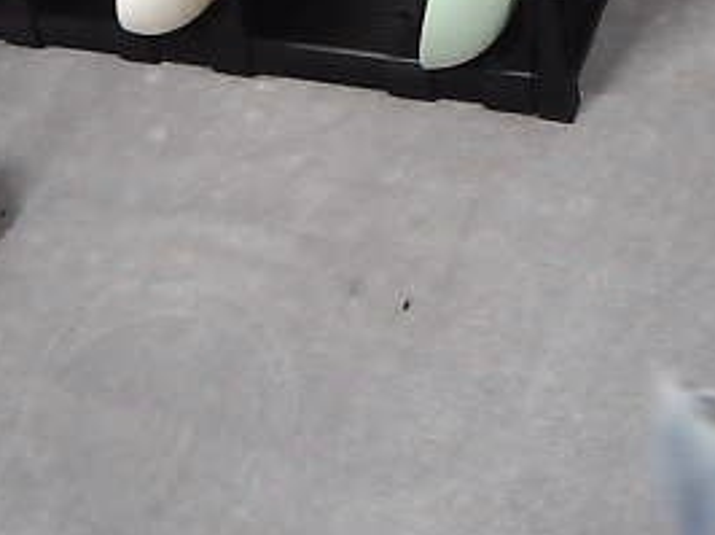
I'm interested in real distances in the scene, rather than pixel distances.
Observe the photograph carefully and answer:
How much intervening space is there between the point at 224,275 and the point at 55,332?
79 mm

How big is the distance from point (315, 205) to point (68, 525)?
17.2cm

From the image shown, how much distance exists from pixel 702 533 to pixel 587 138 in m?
0.419

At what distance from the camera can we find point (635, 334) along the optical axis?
0.473 metres

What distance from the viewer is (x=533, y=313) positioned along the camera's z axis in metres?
0.489

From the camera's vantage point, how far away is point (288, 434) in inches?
18.92

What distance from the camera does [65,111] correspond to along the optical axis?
24.37 inches

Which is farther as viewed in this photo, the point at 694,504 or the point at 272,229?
the point at 272,229

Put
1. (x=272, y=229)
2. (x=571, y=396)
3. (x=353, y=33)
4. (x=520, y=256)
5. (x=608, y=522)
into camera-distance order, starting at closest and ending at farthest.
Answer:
(x=608, y=522) → (x=571, y=396) → (x=520, y=256) → (x=272, y=229) → (x=353, y=33)

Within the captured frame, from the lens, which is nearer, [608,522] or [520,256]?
[608,522]

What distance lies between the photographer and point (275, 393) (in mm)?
492

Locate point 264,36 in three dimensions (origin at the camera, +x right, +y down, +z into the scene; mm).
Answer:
(-45, -113, 585)

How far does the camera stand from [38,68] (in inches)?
25.38

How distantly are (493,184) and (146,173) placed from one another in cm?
17.0

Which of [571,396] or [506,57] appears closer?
[571,396]

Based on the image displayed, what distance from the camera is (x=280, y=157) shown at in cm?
56.7

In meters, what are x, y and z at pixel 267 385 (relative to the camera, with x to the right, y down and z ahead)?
(-0.037, 0.048, 0.496)

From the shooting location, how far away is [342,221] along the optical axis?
0.536m

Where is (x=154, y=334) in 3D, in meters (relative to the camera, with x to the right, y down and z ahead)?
(-0.088, 0.029, 0.522)

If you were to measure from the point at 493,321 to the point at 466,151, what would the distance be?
0.296 feet

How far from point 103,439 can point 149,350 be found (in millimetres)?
43

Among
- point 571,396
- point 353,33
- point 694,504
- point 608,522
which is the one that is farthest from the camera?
point 353,33

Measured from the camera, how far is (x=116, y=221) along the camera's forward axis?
22.28 inches
